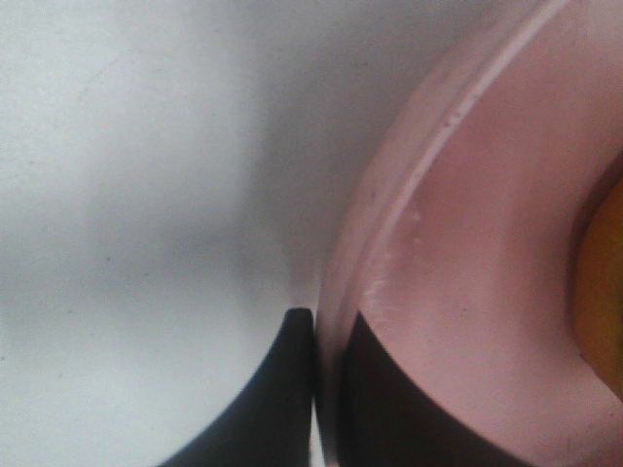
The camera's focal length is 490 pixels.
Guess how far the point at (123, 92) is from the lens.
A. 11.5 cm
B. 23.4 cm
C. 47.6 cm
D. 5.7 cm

A

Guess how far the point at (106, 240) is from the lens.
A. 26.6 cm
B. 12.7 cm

B

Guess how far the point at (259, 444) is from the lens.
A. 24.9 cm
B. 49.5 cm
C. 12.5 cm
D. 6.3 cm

D

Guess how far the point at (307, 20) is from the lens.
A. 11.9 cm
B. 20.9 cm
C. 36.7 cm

A

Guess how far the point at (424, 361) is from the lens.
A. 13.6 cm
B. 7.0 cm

A

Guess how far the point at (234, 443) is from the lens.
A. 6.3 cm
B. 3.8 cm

A

